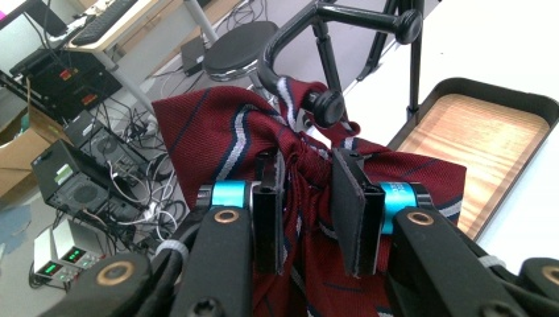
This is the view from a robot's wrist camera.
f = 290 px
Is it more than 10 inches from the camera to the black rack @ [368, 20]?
No
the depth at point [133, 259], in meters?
~0.059 meters
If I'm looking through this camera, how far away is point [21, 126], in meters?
~1.814 meters
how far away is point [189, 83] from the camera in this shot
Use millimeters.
~1958 millimeters
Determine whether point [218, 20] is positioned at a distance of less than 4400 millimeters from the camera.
Yes
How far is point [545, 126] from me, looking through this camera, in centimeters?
~24.4 centimeters
